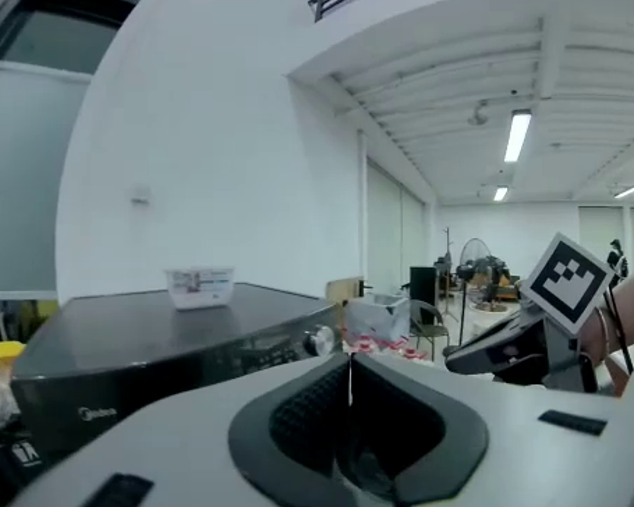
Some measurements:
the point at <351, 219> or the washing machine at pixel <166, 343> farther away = The point at <351, 219>
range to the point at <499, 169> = 2.78 m
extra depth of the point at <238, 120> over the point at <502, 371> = 0.99 m
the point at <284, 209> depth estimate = 1.47 m
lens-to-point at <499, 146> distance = 2.16 m
